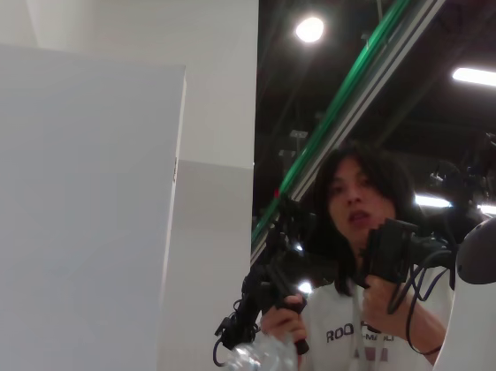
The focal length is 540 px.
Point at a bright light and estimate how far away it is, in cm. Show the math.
Pixel: (310, 30)
Opposite edges: (301, 39), (320, 20)
Apparent size = √((320 − 301)² + (39 − 20)²) = 27 px
Actual size ≈ 18.0 cm
Distance = focal length × actual size / apparent size = 540 × 18.0 / 27 = 360.0 cm
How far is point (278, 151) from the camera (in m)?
5.332
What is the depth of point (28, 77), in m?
0.952
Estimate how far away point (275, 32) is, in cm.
411.0
